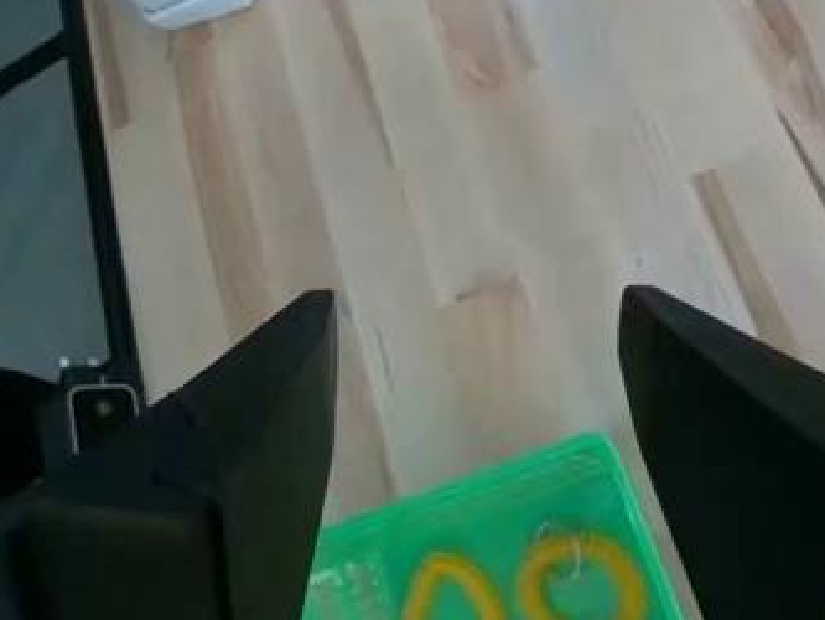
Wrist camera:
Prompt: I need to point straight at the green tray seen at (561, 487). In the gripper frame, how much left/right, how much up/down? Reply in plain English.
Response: The gripper should go 2.0 inches to the right and 7.1 inches down.

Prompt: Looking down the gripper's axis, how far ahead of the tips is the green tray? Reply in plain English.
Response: About 7.1 inches.

